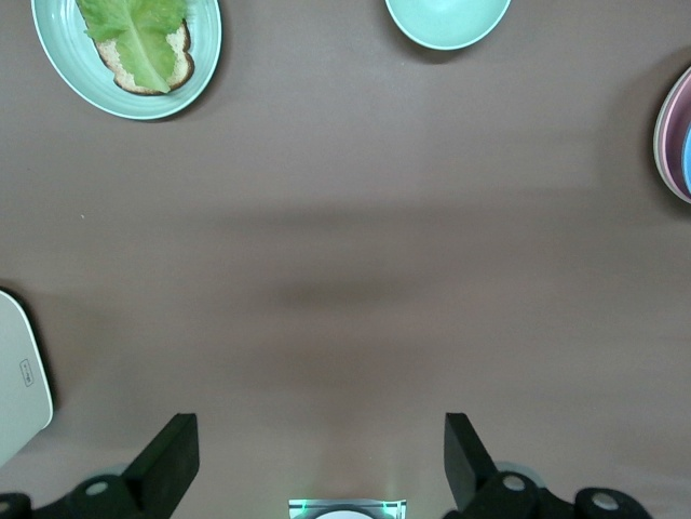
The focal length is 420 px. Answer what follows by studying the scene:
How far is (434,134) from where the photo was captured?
511 mm

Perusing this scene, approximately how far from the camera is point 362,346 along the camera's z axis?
597 millimetres

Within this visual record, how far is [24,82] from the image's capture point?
48.9 cm

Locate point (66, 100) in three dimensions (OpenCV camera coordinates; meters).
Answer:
(-0.337, -0.196, 0.495)

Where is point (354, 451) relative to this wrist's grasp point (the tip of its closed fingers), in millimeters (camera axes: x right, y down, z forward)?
(19, 230, 489)

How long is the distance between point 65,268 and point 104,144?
0.18m

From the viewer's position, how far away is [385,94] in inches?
19.55

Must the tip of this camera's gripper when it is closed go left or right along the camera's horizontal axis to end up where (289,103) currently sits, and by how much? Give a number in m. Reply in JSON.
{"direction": "left", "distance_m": 0.060}

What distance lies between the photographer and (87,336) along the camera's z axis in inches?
23.23

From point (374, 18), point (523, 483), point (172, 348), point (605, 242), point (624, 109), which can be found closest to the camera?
point (523, 483)

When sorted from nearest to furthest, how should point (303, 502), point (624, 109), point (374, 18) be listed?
1. point (374, 18)
2. point (624, 109)
3. point (303, 502)

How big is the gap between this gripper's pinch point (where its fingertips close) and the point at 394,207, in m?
0.40

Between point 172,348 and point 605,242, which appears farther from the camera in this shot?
point 172,348

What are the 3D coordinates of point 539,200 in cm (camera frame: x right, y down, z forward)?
(24.5, -8.2, 53.6)

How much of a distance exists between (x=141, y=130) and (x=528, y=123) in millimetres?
472

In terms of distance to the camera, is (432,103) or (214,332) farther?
(214,332)

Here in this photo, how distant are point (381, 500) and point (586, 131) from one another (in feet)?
2.05

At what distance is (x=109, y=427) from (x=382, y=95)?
62.4 cm

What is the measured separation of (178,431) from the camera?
13.5cm

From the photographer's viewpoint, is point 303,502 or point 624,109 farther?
point 303,502

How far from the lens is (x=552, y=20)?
474 millimetres

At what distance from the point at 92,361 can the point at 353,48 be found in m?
0.56

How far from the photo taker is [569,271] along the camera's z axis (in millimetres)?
566

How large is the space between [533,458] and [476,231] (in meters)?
0.39

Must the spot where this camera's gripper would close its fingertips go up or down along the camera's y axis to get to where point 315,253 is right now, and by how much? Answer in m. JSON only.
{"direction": "up", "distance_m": 0.077}

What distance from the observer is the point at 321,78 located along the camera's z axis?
49.1cm

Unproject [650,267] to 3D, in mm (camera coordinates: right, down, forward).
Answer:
(411, 4, 565)
